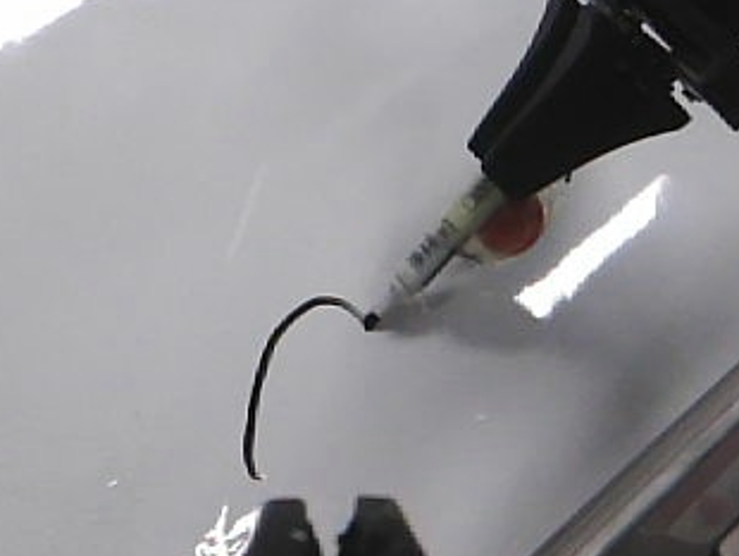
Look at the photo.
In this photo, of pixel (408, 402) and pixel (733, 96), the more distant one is pixel (408, 402).
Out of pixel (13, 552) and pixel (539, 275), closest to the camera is pixel (13, 552).
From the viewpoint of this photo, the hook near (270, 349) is 45.2 cm away.
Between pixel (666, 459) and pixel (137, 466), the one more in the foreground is pixel (137, 466).
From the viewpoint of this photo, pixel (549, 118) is 42.6 cm away.
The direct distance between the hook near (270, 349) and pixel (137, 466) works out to 6.9 cm.
